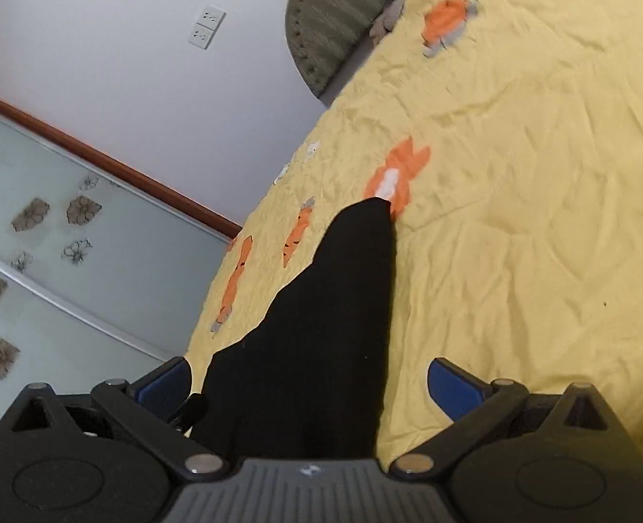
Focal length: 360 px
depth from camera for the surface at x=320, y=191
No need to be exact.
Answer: Maybe 19 inches.
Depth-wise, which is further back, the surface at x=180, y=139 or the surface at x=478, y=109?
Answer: Probably the surface at x=180, y=139.
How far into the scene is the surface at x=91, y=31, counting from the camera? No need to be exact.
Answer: It's roughly 43 inches from the lens.
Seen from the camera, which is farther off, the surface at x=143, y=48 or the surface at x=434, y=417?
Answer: the surface at x=143, y=48
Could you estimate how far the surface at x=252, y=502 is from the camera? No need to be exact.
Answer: About 2 inches from the camera.
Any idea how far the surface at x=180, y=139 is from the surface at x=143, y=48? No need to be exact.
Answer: My estimate is 18 inches.
